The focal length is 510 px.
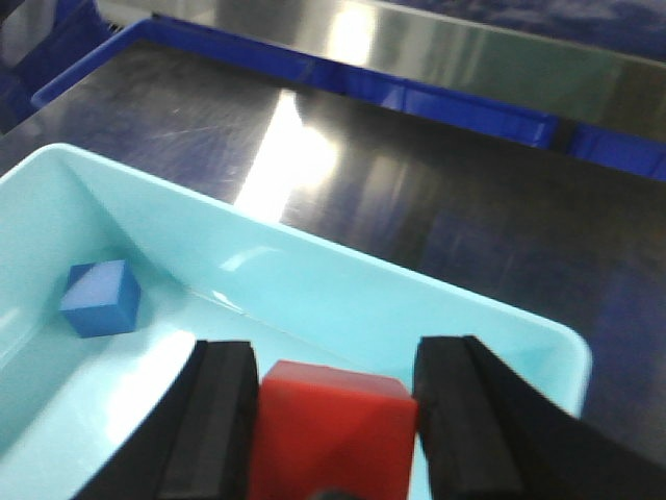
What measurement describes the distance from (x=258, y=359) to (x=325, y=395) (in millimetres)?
238

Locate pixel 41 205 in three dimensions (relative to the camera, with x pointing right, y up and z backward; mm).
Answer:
(-179, 17, -319)

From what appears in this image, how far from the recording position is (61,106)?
1.673 feet

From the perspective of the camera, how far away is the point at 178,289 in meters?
0.369

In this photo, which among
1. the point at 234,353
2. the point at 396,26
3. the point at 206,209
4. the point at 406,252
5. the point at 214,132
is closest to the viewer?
the point at 234,353

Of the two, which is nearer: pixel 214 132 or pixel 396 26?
pixel 396 26

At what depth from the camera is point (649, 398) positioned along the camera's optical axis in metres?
0.316

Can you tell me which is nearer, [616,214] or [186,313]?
[186,313]

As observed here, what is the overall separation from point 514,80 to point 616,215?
133 mm

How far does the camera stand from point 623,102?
1.261 feet

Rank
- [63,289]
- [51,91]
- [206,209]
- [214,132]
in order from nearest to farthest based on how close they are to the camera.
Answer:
1. [206,209]
2. [63,289]
3. [214,132]
4. [51,91]

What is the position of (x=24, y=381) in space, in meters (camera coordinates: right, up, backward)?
(-0.194, -0.094, -0.327)

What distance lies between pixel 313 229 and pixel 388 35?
17.6 centimetres

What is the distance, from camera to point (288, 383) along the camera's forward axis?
0.106 meters

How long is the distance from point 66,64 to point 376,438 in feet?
5.161

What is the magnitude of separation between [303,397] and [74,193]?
28.5 centimetres

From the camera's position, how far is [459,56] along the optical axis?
417 mm

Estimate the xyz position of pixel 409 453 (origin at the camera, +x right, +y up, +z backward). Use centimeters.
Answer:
(1.6, -4.5, -10.5)

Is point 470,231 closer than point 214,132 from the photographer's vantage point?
Yes

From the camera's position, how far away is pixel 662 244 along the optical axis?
15.41 inches

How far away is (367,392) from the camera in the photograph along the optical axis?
0.106 metres

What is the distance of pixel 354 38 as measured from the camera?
0.450m

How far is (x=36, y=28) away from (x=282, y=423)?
163.3cm
